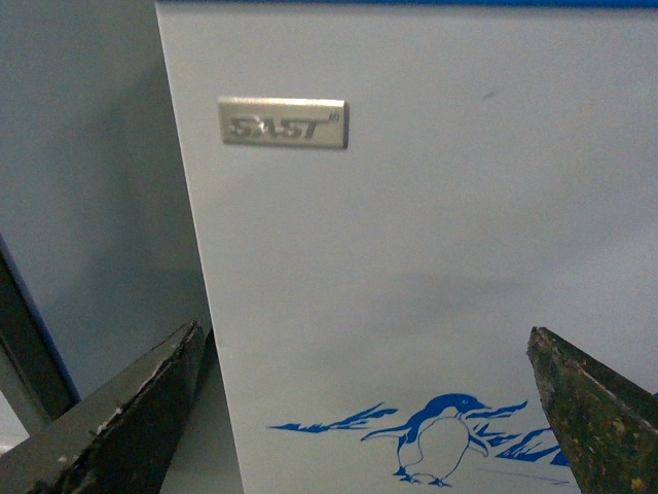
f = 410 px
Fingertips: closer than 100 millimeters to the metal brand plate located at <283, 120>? No.
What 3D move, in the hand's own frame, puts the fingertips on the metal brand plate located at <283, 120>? Left: 33 millimeters / up: 21 millimeters / forward: 150 millimeters.
